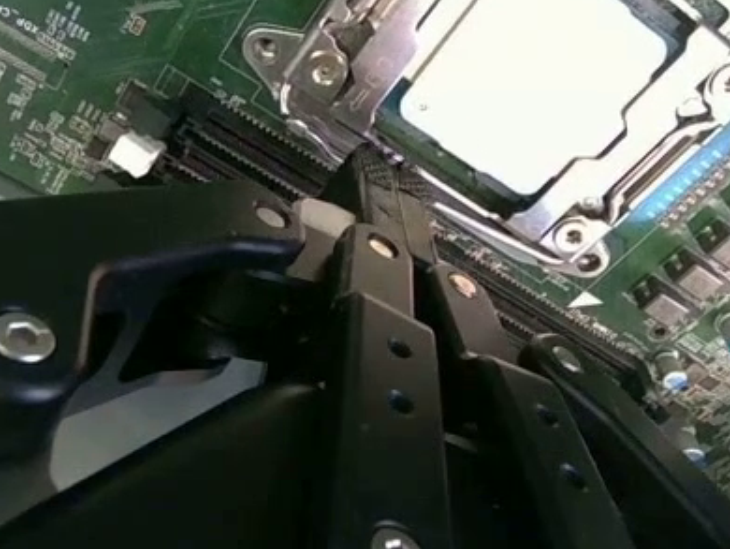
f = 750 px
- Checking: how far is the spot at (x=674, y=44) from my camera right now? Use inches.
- Roughly 5.8 inches.
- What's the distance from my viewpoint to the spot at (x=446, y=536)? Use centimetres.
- Roughly 6.9 centimetres.
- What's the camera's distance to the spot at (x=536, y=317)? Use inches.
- Roughly 7.7 inches.
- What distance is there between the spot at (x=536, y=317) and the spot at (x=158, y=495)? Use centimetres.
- Roughly 14.4 centimetres.
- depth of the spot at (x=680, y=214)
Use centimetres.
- Roughly 17.8 centimetres.
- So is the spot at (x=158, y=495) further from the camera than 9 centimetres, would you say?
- No.
